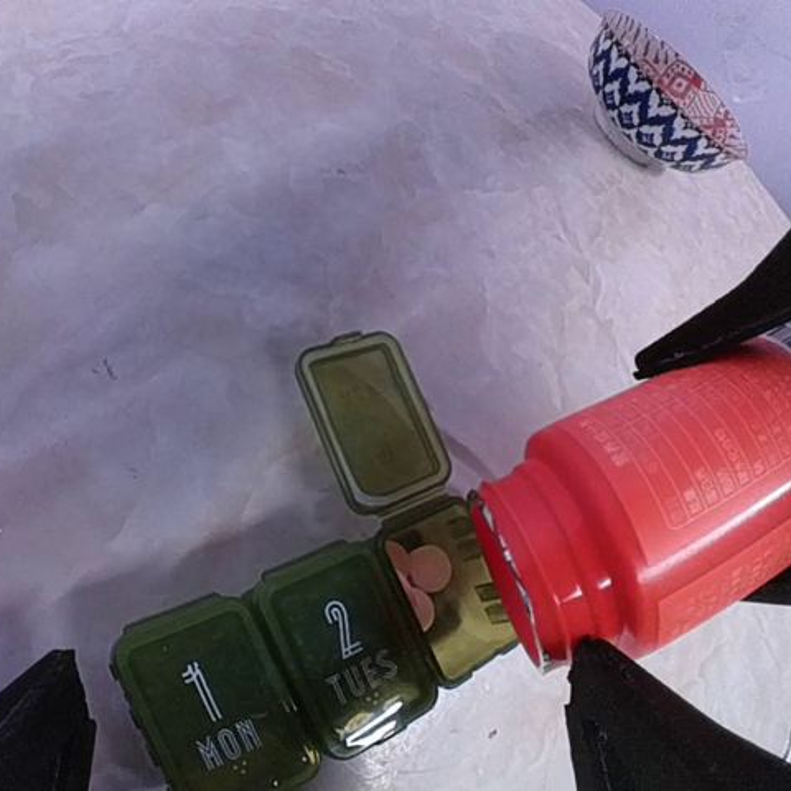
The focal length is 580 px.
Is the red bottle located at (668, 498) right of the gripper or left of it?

right

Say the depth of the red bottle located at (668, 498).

3.2 inches

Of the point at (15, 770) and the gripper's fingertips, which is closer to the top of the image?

the gripper's fingertips

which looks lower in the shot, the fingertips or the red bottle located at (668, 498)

the fingertips

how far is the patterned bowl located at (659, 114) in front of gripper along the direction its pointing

8.4 inches

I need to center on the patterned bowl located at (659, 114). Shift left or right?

right

